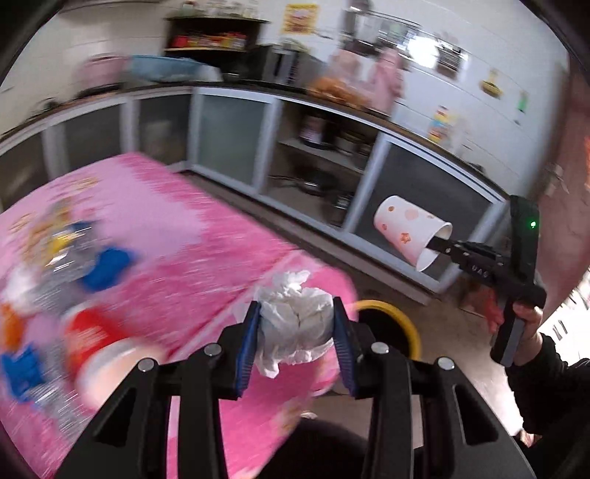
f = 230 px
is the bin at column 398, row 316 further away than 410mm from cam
Yep.
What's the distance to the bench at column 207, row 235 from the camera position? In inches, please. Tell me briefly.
The depth of the bench at column 207, row 235 is 12.8in.
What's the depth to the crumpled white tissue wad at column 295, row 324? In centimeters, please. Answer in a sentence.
Measured from the camera, the crumpled white tissue wad at column 295, row 324 is 10.8cm away.
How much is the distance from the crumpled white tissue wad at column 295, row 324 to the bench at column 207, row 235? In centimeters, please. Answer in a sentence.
The Euclidean distance from the crumpled white tissue wad at column 295, row 324 to the bench at column 207, row 235 measures 26.1cm.
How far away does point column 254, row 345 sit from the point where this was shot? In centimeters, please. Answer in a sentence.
The z-distance from the camera to point column 254, row 345 is 10.3cm.
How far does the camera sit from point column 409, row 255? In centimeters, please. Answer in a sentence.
In this image, the depth of point column 409, row 255 is roughly 24.2cm.
